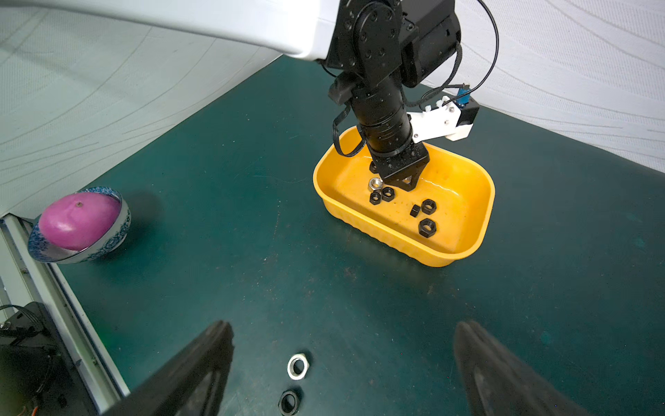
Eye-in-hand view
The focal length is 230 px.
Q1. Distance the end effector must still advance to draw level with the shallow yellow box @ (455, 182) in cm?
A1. Approximately 30.1 centimetres

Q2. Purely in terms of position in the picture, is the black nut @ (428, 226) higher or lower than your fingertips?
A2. Higher

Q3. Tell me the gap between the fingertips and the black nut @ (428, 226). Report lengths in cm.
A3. Approximately 31.0 centimetres

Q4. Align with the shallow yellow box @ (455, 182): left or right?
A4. Right

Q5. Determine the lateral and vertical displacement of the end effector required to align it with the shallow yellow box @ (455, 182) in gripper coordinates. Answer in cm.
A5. Right 19.0 centimetres, down 5.7 centimetres

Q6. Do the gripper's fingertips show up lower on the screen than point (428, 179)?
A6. Yes

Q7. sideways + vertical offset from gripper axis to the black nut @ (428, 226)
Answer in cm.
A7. Right 13.8 centimetres, down 10.8 centimetres

